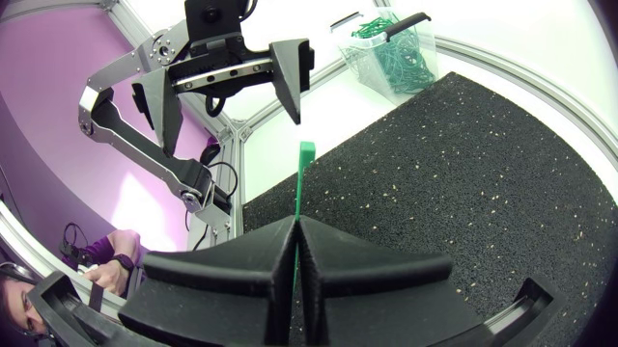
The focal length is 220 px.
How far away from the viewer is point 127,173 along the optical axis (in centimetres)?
132.9

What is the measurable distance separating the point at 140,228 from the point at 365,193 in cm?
152.5

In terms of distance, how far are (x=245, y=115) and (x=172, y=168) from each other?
425 millimetres

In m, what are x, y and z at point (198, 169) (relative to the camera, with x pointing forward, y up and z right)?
(0.429, -0.014, -0.214)

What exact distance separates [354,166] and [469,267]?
10.23 inches

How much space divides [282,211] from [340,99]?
1.161ft

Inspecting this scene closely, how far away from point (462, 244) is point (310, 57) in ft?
0.89

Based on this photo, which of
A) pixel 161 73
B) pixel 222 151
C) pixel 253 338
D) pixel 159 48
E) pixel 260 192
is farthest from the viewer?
pixel 222 151

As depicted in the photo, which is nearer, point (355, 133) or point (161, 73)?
point (161, 73)

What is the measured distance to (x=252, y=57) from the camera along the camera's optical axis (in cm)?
17.0

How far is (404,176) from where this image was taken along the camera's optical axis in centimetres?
31.5

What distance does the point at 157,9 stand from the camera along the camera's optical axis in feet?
1.54

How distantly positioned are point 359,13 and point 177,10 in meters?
0.57

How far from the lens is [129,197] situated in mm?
1234

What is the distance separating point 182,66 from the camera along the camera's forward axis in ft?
0.50

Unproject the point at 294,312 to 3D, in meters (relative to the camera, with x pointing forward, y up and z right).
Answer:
(0.260, -0.214, -0.007)

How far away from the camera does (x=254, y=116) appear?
29.90 inches

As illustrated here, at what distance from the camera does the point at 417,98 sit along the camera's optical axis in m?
0.41

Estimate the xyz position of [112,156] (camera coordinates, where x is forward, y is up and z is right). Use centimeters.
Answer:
(125.0, 4.6, -146.3)

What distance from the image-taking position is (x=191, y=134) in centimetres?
231.7

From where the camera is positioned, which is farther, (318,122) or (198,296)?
(318,122)

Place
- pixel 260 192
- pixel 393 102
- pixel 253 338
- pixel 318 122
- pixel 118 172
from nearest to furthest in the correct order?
pixel 253 338
pixel 393 102
pixel 260 192
pixel 318 122
pixel 118 172

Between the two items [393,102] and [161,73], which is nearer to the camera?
[161,73]
